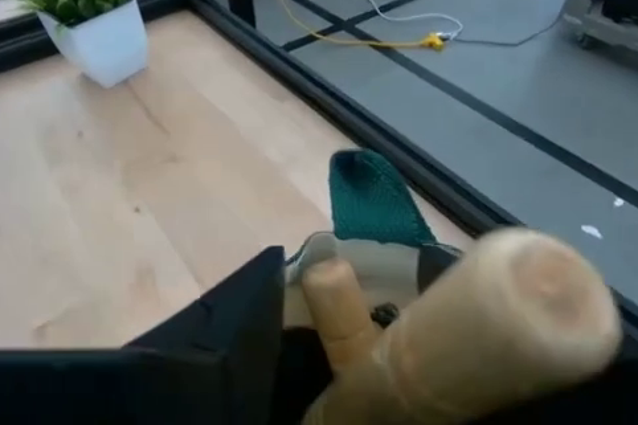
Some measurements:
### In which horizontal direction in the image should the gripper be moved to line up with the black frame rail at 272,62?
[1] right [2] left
2

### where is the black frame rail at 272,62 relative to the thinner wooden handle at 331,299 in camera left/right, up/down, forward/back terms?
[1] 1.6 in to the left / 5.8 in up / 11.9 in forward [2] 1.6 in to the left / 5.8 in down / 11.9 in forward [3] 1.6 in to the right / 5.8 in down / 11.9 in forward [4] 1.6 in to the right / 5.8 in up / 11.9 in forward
1

